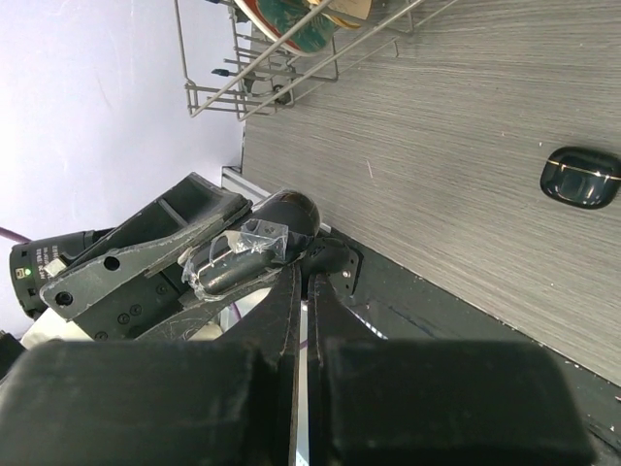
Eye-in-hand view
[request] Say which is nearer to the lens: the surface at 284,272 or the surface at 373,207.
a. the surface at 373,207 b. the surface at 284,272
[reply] b
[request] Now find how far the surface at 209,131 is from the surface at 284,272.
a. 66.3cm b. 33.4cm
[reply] a
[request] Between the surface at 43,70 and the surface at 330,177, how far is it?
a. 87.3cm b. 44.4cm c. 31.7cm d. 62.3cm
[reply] b
